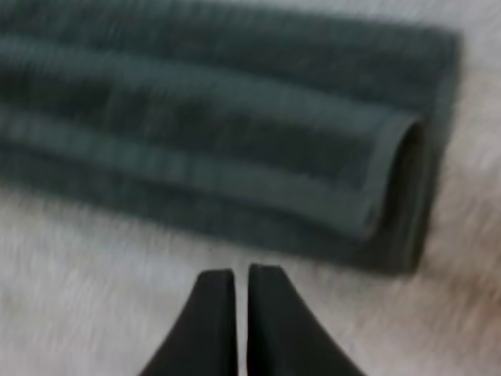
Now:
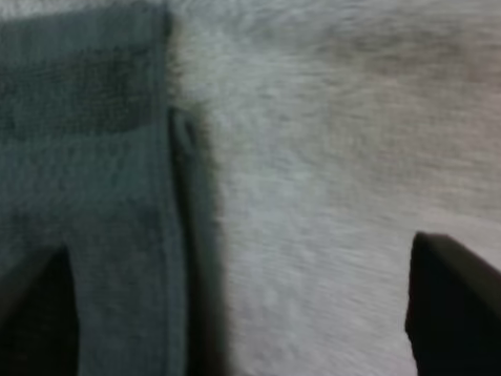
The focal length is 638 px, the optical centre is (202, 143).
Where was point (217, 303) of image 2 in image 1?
[444, 118]
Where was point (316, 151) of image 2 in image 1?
out of view
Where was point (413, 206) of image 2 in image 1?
out of view
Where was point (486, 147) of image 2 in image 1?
out of view
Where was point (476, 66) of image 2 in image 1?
out of view
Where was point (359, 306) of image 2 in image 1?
out of view
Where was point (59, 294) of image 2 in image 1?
on the gripper
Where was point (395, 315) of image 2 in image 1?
out of view
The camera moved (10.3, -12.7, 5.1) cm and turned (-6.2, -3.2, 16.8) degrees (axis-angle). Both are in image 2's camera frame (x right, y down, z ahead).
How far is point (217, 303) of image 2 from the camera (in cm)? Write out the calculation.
In image 1: (444, 118)
Lens distortion: small
Without the rotation = (444, 118) rotated by (6.2, 3.2, -16.8) degrees = (461, -29)
Disparity in y = -29 - 303 = -332 px
Pixels from centre = -29 - 143 = -172 px
Depth = (focal length · move down - pixels from centre · move ahead) / disparity = (638 · (-12.7) - (-172) · 5.1) / (-332) = (-8102.6 - (-877.2)) / (-332) = -7225.4 / (-332) = 21.8 cm
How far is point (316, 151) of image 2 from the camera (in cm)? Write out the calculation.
In image 1: out of view, so can't triangulate
Depth ≈ 19.9 cm
